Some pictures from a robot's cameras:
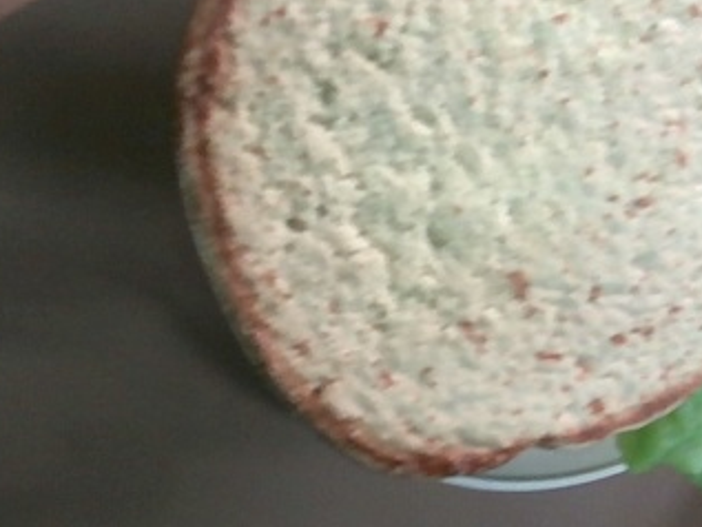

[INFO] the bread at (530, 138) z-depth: 5.7 inches
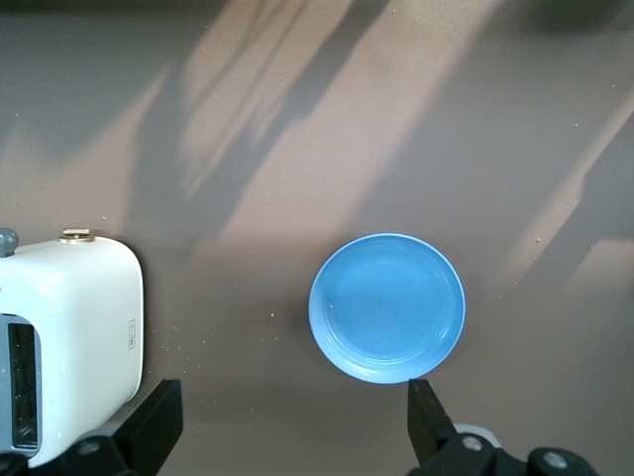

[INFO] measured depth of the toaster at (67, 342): 14.6 inches
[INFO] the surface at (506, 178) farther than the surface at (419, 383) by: 13.6 inches
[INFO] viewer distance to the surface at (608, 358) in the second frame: 20.3 inches
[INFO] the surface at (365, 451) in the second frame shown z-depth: 21.5 inches
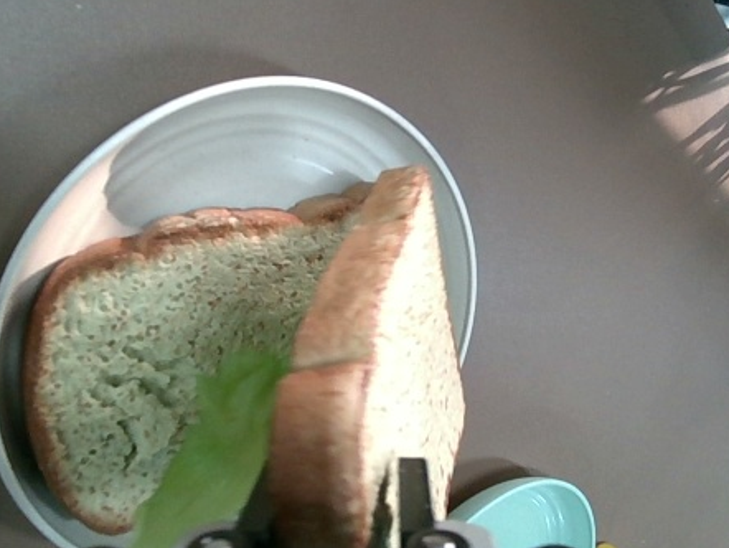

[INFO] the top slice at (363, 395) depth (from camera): 5.1 inches
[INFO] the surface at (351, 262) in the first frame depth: 5.7 inches
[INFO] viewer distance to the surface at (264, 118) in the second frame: 19.2 inches
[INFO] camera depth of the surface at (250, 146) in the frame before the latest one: 19.4 inches
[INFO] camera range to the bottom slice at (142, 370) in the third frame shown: 8.8 inches
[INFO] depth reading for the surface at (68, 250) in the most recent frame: 8.2 inches
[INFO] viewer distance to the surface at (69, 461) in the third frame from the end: 8.8 inches
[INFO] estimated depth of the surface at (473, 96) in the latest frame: 12.1 inches
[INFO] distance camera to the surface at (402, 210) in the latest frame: 7.1 inches
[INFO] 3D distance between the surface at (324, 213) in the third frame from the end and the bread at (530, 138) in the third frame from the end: 1.5 inches
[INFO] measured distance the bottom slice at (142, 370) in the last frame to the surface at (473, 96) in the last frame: 7.6 inches
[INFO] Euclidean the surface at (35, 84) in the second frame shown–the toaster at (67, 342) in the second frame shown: 13.5 inches
